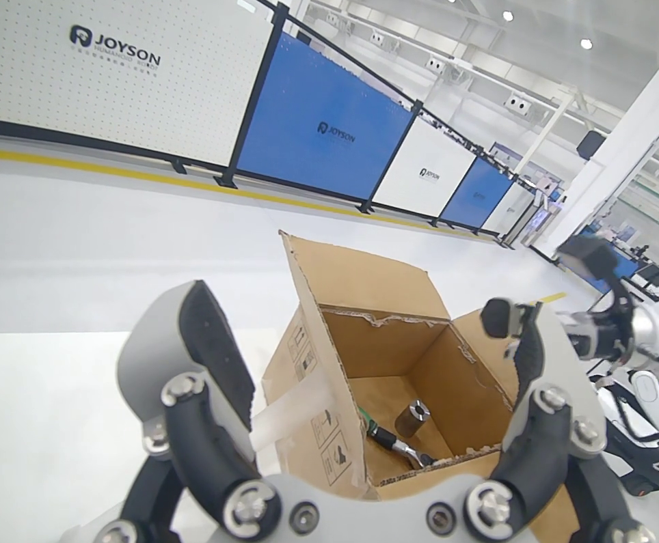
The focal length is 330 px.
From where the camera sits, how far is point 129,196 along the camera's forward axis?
1.867m

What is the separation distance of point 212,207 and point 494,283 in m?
3.005

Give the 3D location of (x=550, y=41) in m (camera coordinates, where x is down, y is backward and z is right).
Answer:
(-5.412, -6.959, 5.079)

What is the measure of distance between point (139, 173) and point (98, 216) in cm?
56.8

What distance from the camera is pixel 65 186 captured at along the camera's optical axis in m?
1.693

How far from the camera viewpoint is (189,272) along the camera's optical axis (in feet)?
5.182

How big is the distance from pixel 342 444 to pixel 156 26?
2204mm

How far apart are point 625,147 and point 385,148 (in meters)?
4.841

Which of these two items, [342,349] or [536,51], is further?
[536,51]

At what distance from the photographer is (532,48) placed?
7.276m

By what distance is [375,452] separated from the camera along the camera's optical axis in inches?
18.74

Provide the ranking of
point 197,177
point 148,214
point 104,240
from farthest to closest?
point 197,177, point 148,214, point 104,240

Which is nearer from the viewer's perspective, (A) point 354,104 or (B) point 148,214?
(B) point 148,214

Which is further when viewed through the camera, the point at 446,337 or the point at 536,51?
the point at 536,51

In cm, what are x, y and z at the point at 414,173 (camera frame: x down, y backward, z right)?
(-103.8, -342.8, 90.2)

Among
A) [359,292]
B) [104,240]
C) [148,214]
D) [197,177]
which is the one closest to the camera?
[359,292]

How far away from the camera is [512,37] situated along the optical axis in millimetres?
7560

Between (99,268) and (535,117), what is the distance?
29.661 ft

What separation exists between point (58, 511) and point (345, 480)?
26.3 centimetres

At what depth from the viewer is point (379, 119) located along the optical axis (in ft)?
9.137

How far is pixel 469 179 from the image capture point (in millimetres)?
4023

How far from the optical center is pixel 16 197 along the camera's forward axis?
149.7cm

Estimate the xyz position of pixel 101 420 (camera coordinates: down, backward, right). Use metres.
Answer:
(0.165, -0.375, -0.254)
